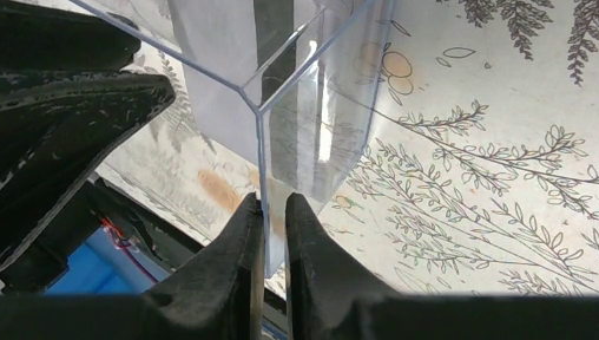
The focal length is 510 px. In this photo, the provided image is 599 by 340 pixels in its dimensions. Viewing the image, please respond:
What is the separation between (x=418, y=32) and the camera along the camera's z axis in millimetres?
144

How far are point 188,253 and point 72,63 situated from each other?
350 millimetres

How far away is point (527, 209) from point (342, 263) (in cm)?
10.0

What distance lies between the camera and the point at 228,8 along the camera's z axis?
138mm

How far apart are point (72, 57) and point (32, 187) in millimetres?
43

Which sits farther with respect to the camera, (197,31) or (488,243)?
(488,243)

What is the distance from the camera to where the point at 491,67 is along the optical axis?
138 millimetres

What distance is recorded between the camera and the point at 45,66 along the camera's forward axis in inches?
6.11

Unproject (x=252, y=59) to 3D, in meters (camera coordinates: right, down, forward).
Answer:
(-0.013, -0.031, 0.140)

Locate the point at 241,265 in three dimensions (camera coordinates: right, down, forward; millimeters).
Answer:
(-11, 17, 92)

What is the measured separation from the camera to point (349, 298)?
78 millimetres

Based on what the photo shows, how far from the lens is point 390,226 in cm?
22.9

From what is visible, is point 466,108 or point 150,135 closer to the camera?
point 466,108

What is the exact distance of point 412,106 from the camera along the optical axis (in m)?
0.167

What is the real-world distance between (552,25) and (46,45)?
140mm

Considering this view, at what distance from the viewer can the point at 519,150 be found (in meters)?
0.153

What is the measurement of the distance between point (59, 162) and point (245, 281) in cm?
9.0

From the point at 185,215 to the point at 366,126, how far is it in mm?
256

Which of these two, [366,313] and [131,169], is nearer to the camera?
[366,313]

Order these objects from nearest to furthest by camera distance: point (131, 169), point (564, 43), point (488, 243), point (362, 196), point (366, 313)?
point (366, 313)
point (564, 43)
point (488, 243)
point (362, 196)
point (131, 169)

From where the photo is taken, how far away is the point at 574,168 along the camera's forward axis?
14.6cm

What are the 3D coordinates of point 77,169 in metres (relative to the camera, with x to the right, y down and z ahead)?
(-0.068, 0.000, 0.152)

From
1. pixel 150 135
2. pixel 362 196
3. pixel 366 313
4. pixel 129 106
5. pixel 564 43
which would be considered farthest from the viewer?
pixel 150 135
